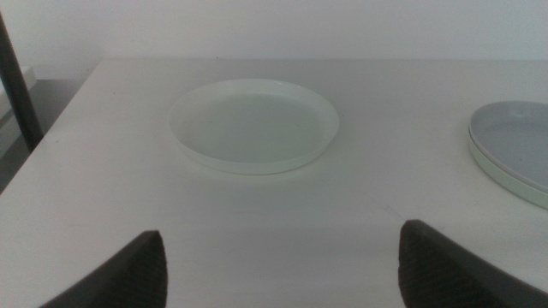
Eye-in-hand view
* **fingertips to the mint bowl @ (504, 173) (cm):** 31.8
